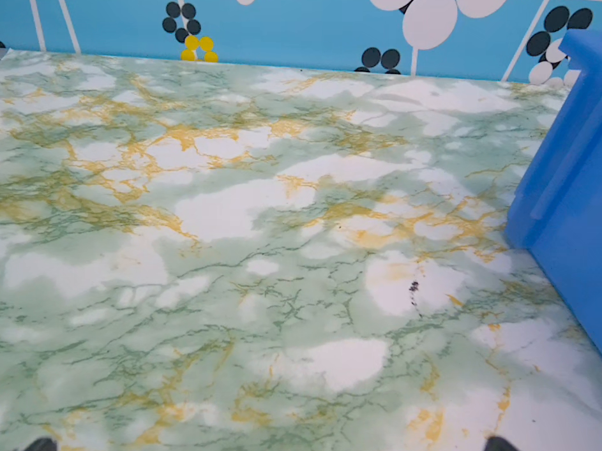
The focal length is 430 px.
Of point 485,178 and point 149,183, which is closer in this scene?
point 149,183

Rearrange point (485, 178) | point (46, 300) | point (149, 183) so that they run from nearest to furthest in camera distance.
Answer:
point (46, 300) → point (149, 183) → point (485, 178)

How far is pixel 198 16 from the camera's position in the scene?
1.329 ft

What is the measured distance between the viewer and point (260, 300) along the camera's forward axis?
223mm

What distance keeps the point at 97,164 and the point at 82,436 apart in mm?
167

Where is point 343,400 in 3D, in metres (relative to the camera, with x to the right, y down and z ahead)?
(0.018, 0.073, 0.195)

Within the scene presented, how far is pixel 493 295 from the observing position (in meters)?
0.249

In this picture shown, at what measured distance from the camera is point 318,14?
42.5cm

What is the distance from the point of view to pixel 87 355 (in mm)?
189

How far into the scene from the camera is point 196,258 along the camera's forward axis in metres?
0.235

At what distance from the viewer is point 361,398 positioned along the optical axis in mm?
197

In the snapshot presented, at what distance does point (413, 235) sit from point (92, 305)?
0.188 m

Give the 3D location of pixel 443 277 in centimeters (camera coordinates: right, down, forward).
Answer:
(7.9, 2.7, 25.2)

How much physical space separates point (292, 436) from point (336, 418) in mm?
20

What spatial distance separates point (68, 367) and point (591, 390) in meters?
0.242

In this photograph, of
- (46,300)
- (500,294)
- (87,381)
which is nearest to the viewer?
(87,381)

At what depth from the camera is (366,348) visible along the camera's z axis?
0.703 feet

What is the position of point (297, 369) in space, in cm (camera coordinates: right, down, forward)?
(-0.2, 6.2, 20.1)

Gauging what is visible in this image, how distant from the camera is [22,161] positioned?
26.8cm

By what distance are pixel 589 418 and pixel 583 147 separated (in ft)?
0.384

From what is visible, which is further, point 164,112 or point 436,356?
point 164,112

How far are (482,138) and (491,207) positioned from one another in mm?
86

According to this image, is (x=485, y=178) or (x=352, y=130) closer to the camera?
(x=485, y=178)
